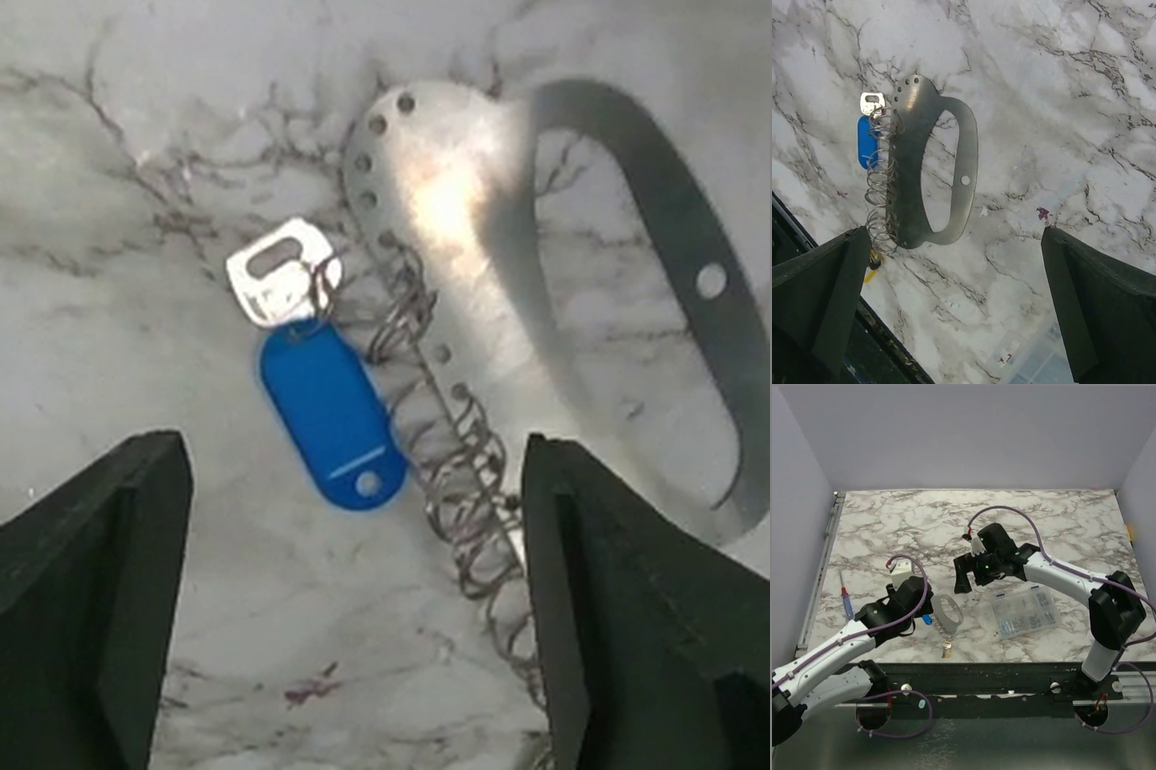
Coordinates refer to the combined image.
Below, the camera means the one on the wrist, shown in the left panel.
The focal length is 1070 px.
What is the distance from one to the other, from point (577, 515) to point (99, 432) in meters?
0.15

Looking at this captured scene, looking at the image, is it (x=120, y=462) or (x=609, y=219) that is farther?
(x=609, y=219)

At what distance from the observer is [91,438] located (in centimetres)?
24.7

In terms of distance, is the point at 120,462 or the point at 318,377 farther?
the point at 318,377

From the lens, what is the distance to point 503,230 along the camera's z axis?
25.7 cm

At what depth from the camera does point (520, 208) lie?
0.26 metres

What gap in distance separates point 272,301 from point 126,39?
0.222ft

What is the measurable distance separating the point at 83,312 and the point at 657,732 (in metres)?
0.19

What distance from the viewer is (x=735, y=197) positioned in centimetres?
26.6

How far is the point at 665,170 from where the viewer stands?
0.860ft

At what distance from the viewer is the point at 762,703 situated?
6.1 cm

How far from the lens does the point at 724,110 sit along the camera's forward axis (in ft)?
0.86

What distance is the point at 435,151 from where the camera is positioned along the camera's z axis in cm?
25.2

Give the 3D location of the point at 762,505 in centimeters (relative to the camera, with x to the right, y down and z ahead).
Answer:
(9.7, 3.1, 27.5)

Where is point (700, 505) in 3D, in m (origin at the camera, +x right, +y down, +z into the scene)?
(0.080, 0.031, 0.272)

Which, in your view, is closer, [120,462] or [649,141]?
[120,462]

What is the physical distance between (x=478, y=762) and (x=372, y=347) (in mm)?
107
